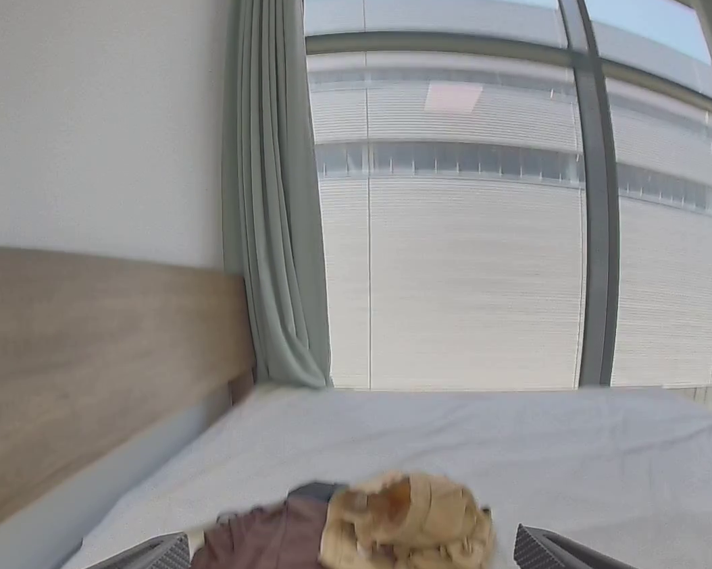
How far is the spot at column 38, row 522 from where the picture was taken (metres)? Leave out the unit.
0.34
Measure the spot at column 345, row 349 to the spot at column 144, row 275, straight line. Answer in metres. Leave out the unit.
0.95
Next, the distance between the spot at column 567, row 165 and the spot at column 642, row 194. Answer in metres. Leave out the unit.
0.40
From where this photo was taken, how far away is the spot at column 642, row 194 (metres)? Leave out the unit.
1.47
